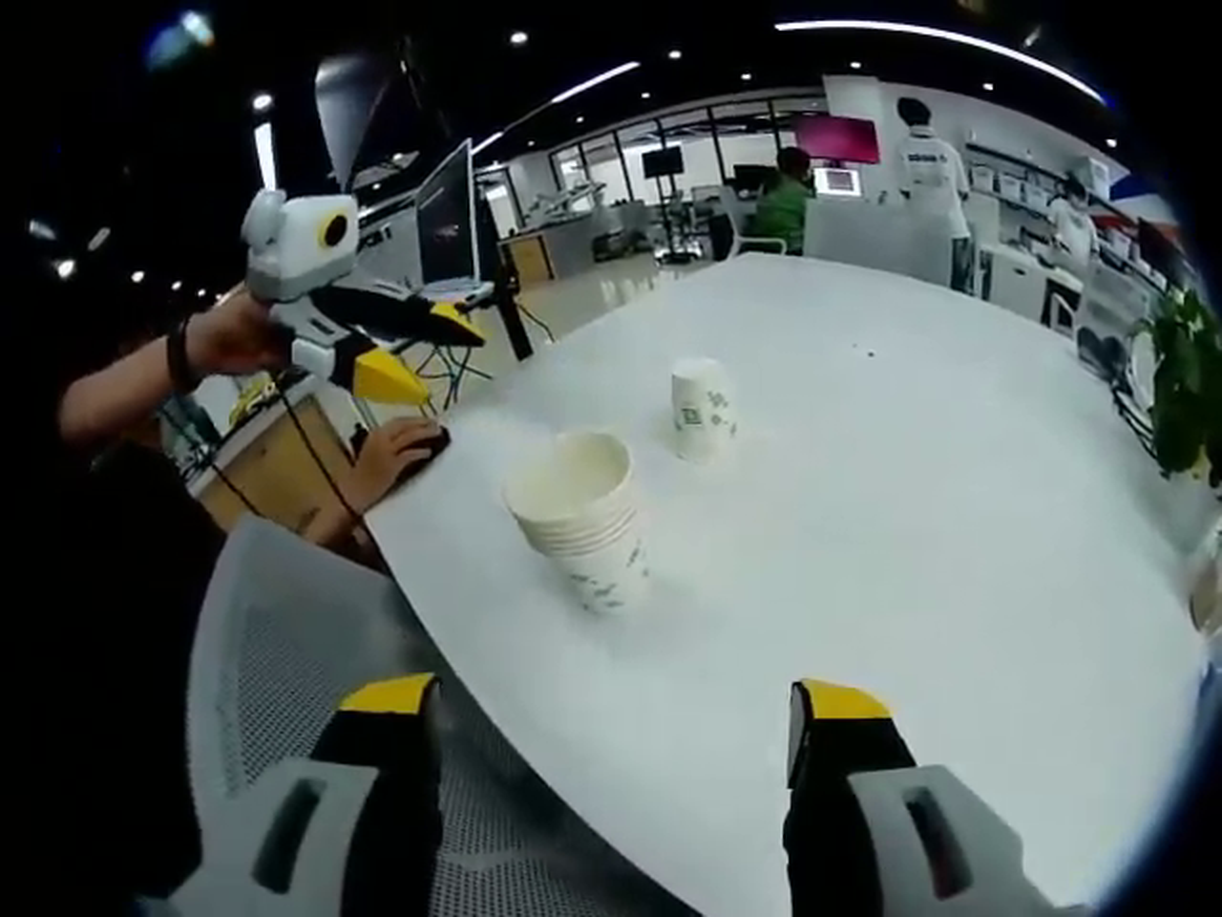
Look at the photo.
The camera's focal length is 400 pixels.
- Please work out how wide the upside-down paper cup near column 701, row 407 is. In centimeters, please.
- The upside-down paper cup near column 701, row 407: about 5.3 centimeters.
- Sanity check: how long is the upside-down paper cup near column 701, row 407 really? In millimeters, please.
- Maybe 94 millimeters.
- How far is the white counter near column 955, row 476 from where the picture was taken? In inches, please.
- I'd say 10.9 inches.
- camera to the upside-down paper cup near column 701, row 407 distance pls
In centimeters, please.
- That's 33.4 centimeters.
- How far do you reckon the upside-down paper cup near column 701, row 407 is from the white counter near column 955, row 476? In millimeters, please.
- Somewhere around 261 millimeters.
